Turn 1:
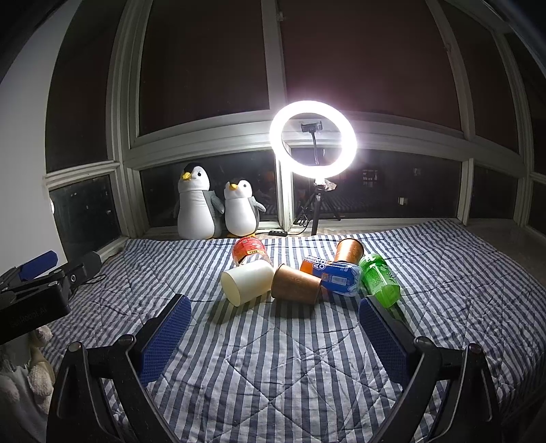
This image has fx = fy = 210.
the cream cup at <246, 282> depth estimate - 39.3 centimetres
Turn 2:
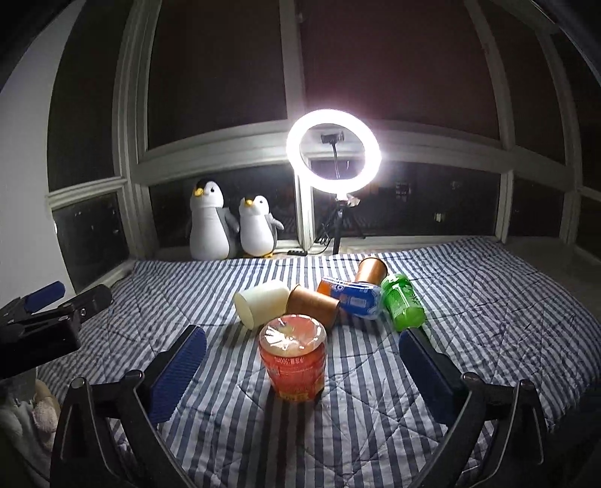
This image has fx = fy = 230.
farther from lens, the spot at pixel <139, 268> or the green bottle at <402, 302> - the spot at pixel <139, 268>
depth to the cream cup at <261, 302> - 41.5 centimetres
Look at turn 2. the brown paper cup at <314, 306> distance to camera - 40.4 centimetres
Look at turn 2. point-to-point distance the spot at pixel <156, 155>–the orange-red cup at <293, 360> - 90.8 centimetres
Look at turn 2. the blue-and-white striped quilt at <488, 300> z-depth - 40.7 centimetres
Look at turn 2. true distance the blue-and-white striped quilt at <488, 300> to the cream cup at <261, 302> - 51.1 centimetres
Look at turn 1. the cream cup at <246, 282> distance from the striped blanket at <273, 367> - 17.2 centimetres
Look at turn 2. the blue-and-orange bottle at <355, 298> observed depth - 41.9 centimetres
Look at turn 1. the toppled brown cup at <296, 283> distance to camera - 38.5 centimetres
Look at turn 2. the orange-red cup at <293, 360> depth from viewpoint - 24.1 centimetres
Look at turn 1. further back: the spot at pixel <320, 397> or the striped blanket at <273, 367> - the striped blanket at <273, 367>
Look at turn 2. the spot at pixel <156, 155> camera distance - 71.9 centimetres
